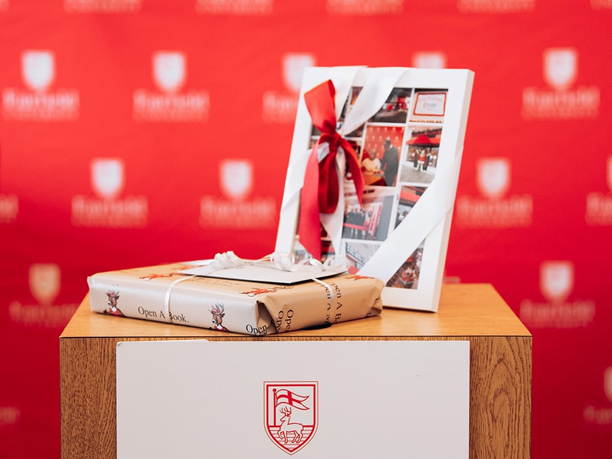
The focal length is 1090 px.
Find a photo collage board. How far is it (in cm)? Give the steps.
Pixel: (390, 179)
Endpoints: (384, 302), (408, 69)
Span in the image = √((408 - 384)² + (302 - 69)²) = 234 px
Physical span ≈ 31.7 cm
Distance = focal length × physical span / span in the image = 1090 × 31.7 / 234 = 147.7 cm
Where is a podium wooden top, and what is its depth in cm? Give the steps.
Pixel: (448, 320)
Endpoints: (63, 334), (515, 317)
Span in the image = √((515 - 63)² + (334 - 317)²) = 452 px
Physical span ≈ 56.8 cm
Distance = focal length × physical span / span in the image = 1090 × 56.8 / 452 = 137.0 cm
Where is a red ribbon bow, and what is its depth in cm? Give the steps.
Pixel: (323, 170)
Endpoints: (317, 258), (330, 79)
Span in the image = √((330 - 317)² + (258 - 79)²) = 179 px
Physical span ≈ 24.7 cm
Distance = focal length × physical span / span in the image = 1090 × 24.7 / 179 = 150.4 cm
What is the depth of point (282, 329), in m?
1.303
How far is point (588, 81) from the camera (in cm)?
198.5
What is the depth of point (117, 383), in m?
1.295
